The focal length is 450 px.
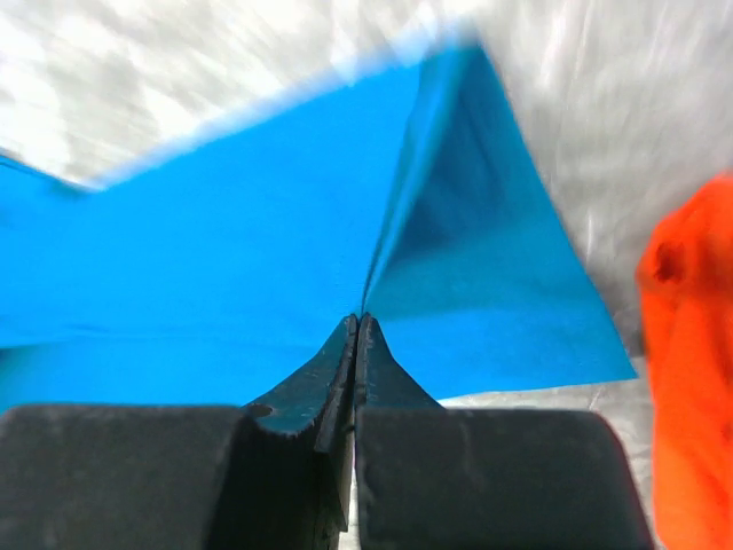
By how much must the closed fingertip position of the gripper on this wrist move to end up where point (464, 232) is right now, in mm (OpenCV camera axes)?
(51, -39, 82)

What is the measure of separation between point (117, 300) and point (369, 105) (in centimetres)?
22.7

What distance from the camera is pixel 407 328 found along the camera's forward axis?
9.86 inches

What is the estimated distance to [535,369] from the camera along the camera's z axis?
0.231 metres

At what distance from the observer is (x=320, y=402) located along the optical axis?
0.080 metres

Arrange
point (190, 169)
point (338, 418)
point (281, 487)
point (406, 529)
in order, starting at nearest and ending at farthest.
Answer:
1. point (406, 529)
2. point (281, 487)
3. point (338, 418)
4. point (190, 169)

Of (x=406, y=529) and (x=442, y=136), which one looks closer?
(x=406, y=529)

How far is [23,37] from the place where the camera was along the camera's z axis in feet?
0.999

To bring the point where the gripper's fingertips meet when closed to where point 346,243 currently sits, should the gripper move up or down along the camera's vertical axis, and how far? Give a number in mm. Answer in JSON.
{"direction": "up", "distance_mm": 35}

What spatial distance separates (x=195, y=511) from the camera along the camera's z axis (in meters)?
0.029

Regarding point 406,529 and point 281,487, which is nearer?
point 406,529

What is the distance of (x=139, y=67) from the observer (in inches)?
10.98

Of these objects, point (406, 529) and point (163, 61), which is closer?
point (406, 529)

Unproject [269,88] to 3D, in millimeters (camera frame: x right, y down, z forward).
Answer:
(-60, -104, 254)

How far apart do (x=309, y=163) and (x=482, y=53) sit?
105 millimetres

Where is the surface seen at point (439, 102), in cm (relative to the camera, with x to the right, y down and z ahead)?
(3.1, -8.3, 21.9)

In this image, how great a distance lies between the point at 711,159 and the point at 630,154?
32 millimetres

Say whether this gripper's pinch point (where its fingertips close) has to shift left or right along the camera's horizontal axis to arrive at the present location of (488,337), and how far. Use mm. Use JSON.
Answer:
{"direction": "right", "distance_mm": 64}

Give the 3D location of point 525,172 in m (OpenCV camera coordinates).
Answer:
(0.072, -0.049, 0.218)

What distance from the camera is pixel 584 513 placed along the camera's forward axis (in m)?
0.029

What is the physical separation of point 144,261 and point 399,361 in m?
0.186

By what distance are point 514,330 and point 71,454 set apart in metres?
0.221

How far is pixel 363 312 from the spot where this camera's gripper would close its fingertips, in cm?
10.8

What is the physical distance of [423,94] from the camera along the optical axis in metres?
0.223

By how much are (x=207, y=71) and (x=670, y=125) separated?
245 mm

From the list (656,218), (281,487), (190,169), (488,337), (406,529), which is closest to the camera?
(406,529)

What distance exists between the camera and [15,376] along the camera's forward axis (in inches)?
14.58
